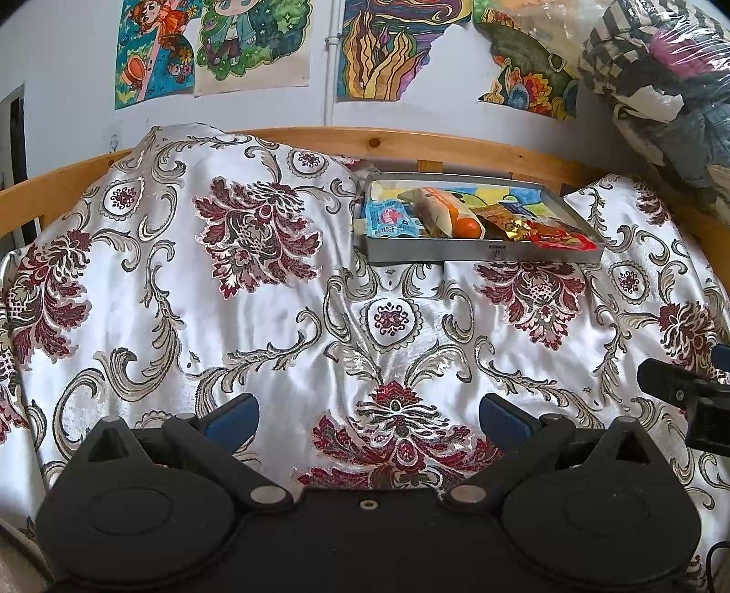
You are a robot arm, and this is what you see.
how far is the red packet located at (x=566, y=238) from the long white-and-orange wrapper located at (x=442, y=205) in real life
Give it in cm.

17.2 cm

Tell me if the small orange fruit located at (x=469, y=227) is beyond 70 cm from the camera. Write 1 for yes and 0 for no.

0

Is the white satin bedspread located at (x=255, y=329) in front of the red packet located at (x=566, y=238), as seen from the camera? Write 1 for yes and 0 for no.

1

If you measured from the camera, would the wooden headboard rail located at (x=410, y=146) or the gold packet located at (x=506, y=222) be closer?

the gold packet

How distant is the white satin bedspread located at (x=255, y=329) from the gold packet located at (x=506, y=222) (cm)?

33.4 cm

In this photo, does the shallow grey metal tray located at (x=483, y=254) lie less than 98 cm from the point the shot was taken from? Write 1 for yes and 0 for no.

1

What's the camera's distance to the light-blue packet located at (x=391, y=219) (cm)?

42.1 cm

